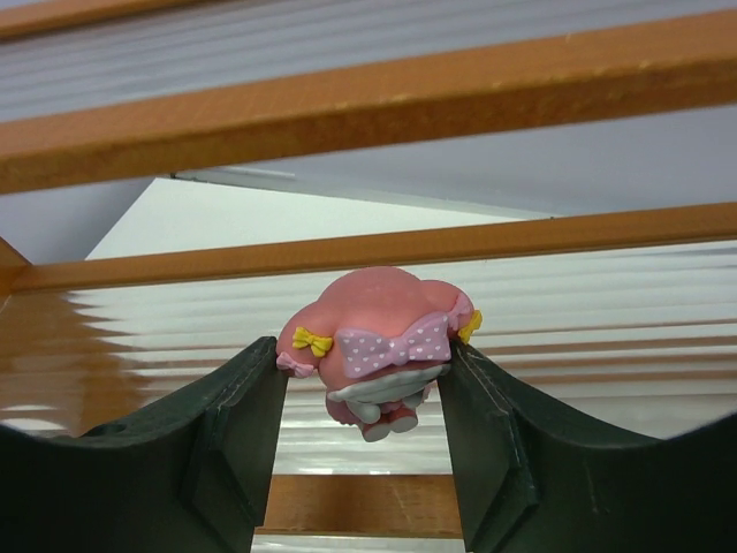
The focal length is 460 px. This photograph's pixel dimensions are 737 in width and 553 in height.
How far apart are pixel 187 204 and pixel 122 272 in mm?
320

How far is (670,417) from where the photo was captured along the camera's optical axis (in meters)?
0.17

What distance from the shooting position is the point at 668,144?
0.38 m

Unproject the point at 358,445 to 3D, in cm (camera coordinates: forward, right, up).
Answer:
(17.9, -0.3, -6.7)

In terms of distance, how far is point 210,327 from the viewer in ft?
0.76

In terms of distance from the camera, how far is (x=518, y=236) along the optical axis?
0.747 feet

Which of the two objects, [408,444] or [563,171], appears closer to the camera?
[408,444]

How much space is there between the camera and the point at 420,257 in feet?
0.76

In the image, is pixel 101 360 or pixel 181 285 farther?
pixel 181 285

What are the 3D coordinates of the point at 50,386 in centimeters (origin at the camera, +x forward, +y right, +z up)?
(22.8, -16.1, -5.7)

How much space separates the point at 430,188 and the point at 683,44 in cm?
44.6

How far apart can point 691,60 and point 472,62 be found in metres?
0.03

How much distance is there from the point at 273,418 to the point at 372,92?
3.60 inches

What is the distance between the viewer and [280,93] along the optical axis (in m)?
0.09

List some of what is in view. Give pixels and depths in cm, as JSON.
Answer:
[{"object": "dotted bow", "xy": [366, 351], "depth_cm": 11.1}, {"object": "pale rods", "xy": [599, 288], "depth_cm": 21.0}]

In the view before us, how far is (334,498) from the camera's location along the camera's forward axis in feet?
0.54

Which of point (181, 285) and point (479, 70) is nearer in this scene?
point (479, 70)

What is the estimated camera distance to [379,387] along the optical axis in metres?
0.12
